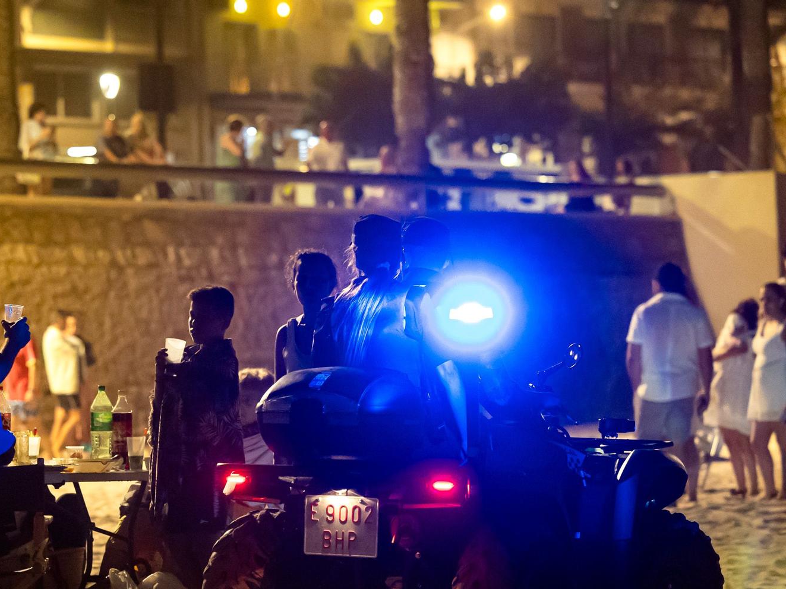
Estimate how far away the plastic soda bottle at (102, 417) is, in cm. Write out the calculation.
Opposite edges: (101, 384), (100, 459)
Physical size: about 35.8 cm
Size in the image = sqrt((101 - 100)^2 + (459 - 384)^2) = 75 px
Focal length: about 3520 px
Depth = focal length * physical size / size in the image = 3520 * 35.8 / 75 = 1680.2 cm
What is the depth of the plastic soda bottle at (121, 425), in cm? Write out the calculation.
Opposite edges: (124, 391), (124, 468)
Physical size: about 36.5 cm
Size in the image = 468 - 391 = 77 px
Depth = focal length * physical size / size in the image = 3520 * 36.5 / 77 = 1668.6 cm
